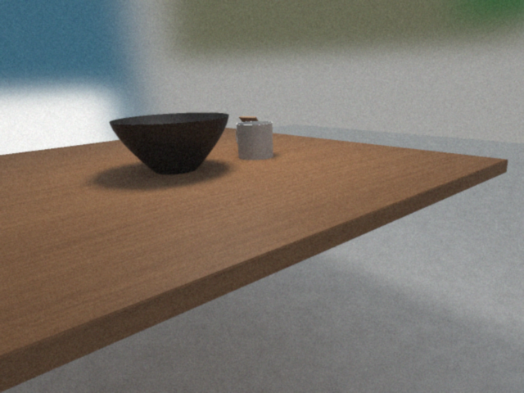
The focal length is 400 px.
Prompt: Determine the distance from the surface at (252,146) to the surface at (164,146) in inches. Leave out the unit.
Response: 9.7

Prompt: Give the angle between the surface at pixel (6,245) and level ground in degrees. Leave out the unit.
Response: 0

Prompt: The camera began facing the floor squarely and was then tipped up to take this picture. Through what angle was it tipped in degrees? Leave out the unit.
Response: 74

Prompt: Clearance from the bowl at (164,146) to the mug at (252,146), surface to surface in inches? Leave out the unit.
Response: 2.0

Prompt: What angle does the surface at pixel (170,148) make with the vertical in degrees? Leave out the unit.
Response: 35

